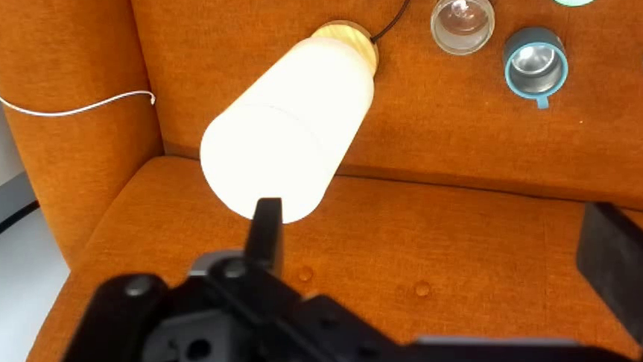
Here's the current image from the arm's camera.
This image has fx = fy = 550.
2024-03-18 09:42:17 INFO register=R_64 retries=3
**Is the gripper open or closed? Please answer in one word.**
Open

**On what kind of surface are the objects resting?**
The objects are resting on an orange upholstered surface that resembles a sofa.

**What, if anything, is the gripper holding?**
The gripper is not holding anything.

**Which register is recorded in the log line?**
The register recorded in the log line is R_64.

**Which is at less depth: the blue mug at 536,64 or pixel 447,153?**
the blue mug at 536,64

